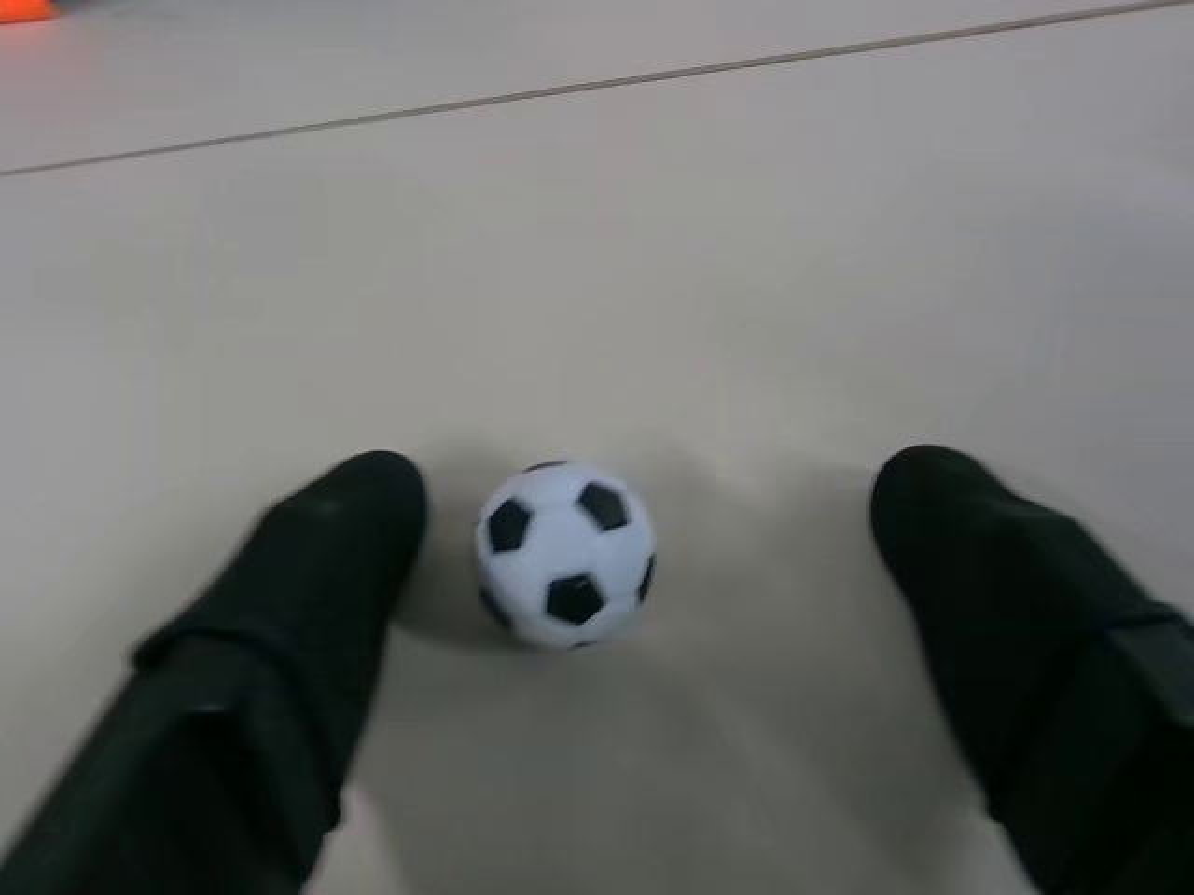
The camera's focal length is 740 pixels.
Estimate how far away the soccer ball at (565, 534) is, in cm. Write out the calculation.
Real span ≈ 2.2 cm
Opposite edges: (565, 463), (565, 647)
Apparent span = 647 - 463 = 184 px
Distance from the camera = focal length × real span / apparent span = 740 × 2.2 / 184 = 8.8 cm
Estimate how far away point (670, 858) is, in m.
0.08
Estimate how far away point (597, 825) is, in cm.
8.1
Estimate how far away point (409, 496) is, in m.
0.10
